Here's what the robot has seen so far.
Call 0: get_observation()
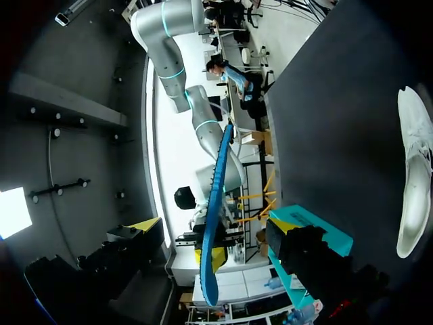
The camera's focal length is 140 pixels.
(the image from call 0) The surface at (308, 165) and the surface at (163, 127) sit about 3.24 m from each other.
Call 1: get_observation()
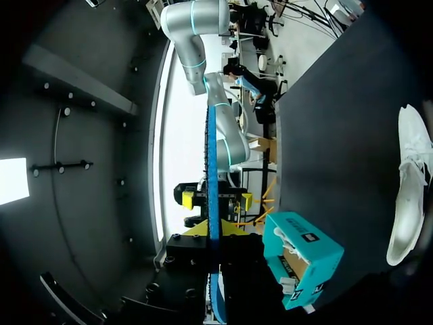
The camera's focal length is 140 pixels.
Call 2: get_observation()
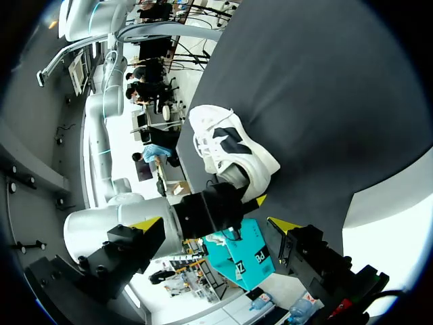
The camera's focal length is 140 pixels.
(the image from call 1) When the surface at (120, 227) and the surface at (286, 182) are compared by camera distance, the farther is the surface at (120, 227).
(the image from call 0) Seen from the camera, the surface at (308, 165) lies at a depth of 0.51 m.
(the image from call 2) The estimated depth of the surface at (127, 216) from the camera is 0.16 m.
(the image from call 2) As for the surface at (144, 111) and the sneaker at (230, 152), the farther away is the surface at (144, 111).
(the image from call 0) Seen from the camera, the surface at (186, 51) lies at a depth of 3.00 m.
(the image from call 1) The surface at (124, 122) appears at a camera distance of 2.72 m.
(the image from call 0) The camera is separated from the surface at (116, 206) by 2.41 m.
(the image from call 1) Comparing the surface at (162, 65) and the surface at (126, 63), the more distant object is the surface at (162, 65).
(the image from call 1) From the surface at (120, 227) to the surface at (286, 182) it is 3.37 m.
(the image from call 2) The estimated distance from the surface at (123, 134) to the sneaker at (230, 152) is 3.97 m.
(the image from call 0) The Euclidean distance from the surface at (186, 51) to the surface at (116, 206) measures 4.30 m.
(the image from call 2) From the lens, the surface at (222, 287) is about 2.80 m away.
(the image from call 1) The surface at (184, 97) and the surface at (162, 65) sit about 1.07 m from each other.
